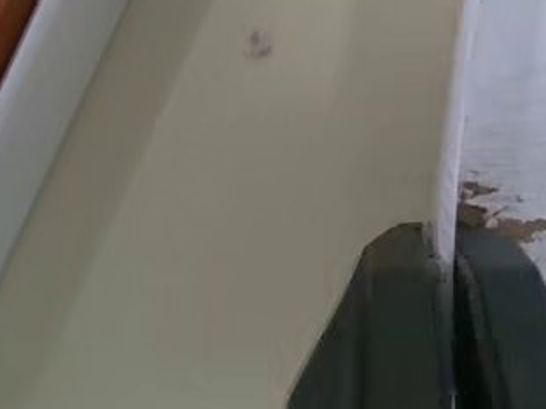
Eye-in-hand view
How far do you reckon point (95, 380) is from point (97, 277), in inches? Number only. 0.7
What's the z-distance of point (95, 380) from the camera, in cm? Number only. 11.8
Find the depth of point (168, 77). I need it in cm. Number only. 12.1
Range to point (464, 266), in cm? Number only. 7.6
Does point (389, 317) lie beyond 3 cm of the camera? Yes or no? Yes.
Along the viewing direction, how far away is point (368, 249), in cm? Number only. 8.2
